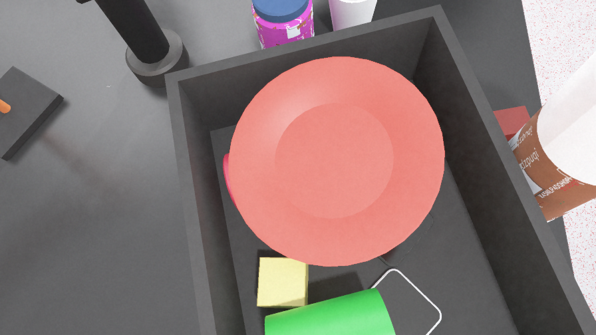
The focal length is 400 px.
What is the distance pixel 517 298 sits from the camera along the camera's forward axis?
0.394 meters

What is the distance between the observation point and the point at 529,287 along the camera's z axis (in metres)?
0.367

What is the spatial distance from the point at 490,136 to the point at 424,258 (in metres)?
0.155

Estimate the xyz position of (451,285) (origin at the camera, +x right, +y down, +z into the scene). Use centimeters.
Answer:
(16.6, 12.7, 43.4)

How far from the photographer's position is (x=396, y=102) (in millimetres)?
387

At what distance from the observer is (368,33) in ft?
1.382

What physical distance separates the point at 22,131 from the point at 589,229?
1.448 m

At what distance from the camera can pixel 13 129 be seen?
1.764ft

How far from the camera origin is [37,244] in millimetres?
492

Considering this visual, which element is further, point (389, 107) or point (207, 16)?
point (207, 16)

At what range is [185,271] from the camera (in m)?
0.466

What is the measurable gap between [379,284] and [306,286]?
8.0 centimetres

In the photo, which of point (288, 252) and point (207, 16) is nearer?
point (288, 252)

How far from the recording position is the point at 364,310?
340 mm

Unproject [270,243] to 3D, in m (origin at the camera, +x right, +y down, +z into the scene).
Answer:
(-0.026, 0.071, 0.375)

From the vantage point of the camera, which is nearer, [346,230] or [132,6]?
[346,230]

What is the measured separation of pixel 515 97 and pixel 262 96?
0.327 meters
